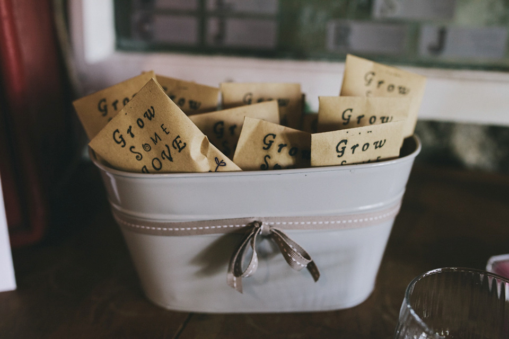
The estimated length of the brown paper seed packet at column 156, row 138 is 11 cm.
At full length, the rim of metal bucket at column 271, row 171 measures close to 25 cm.
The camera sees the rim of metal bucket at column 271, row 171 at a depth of 40 cm.
